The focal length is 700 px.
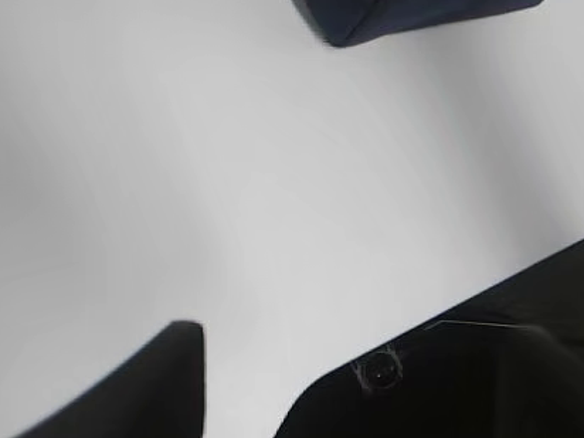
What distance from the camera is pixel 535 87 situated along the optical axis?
399 mm

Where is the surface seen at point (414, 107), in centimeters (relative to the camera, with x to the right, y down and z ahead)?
(6.9, -6.3, 38.6)

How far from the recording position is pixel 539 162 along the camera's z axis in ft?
1.289

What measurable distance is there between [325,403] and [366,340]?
577 millimetres

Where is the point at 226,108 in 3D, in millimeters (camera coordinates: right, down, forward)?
(-35, -58, 371)

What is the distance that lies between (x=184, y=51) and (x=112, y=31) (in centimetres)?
3.7

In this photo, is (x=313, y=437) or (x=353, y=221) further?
(x=313, y=437)

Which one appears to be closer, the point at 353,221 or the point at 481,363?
the point at 353,221

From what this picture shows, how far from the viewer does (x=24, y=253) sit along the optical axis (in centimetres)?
34.6

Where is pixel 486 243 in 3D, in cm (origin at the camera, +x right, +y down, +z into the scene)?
(10.8, 1.3, 38.1)

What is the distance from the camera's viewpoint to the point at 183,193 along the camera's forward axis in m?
0.361

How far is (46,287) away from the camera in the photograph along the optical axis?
34.6 cm

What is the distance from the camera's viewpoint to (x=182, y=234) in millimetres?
358

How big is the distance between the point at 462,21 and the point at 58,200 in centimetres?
24.2

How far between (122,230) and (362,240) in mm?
122

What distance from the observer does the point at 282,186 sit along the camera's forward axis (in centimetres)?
36.9

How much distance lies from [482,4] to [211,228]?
187 millimetres

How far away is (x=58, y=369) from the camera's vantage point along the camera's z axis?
34.1 cm

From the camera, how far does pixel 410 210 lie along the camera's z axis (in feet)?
1.239
